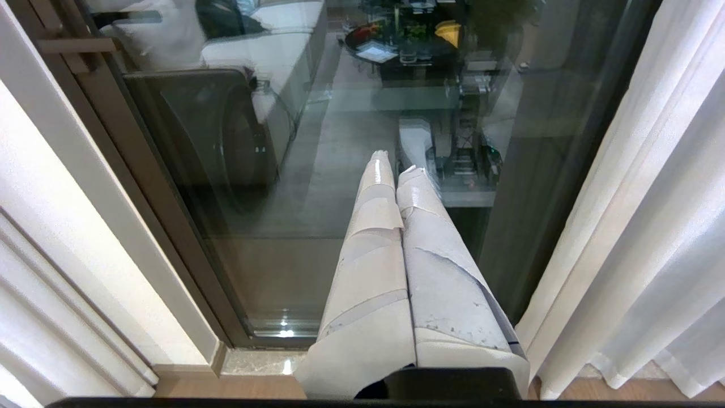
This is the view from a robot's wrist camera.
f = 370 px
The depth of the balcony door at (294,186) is 0.843 meters.
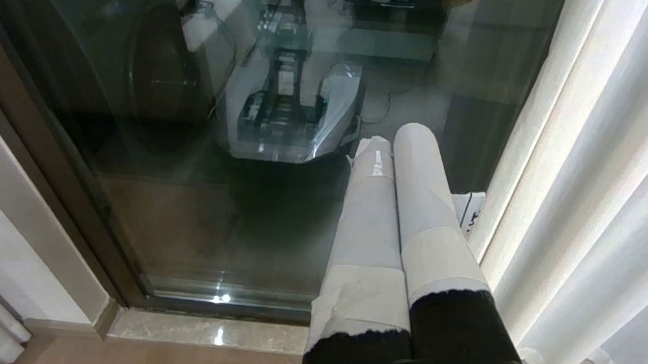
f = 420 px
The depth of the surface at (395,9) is 0.602 meters.
